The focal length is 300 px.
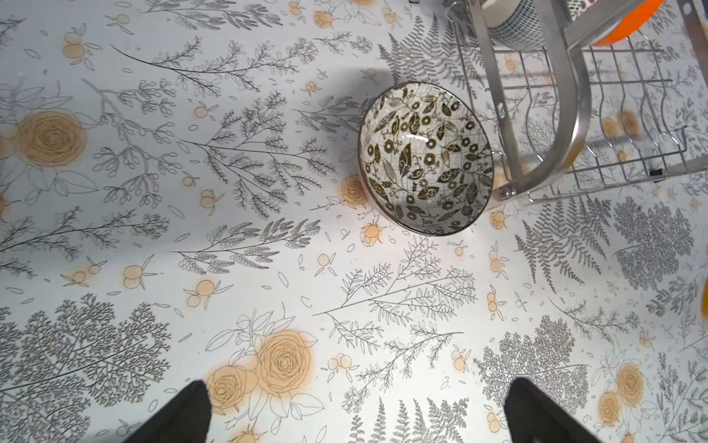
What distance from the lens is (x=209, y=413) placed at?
101 millimetres

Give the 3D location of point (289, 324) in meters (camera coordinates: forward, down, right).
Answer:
(0.239, 0.075, -0.050)

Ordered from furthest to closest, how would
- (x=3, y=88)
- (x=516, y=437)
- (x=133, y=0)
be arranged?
(x=133, y=0)
(x=3, y=88)
(x=516, y=437)

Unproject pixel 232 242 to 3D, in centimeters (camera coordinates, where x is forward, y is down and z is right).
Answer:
(23.7, 1.5, -9.4)

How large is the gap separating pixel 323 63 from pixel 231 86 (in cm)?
8.8

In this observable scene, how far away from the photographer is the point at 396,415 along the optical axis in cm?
25.0

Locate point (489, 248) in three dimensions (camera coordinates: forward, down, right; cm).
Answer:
(30.7, 2.5, 13.6)

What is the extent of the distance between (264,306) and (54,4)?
0.264m

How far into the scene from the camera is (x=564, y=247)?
33.6 centimetres

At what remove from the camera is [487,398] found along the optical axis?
0.908 feet

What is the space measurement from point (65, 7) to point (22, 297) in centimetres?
20.0

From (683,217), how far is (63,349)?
2.202ft

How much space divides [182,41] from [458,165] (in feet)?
0.838

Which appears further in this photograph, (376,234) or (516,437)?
(376,234)

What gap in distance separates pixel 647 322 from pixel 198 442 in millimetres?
469

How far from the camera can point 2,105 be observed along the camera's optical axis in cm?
20.9

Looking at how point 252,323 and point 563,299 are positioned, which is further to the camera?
point 563,299

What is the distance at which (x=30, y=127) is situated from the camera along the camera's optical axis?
0.211 m

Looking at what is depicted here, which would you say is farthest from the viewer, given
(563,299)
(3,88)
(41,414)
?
(563,299)

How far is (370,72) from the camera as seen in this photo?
30.2cm

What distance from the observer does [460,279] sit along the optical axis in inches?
11.46

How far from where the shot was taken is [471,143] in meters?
0.265

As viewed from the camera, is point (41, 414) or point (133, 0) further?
point (133, 0)
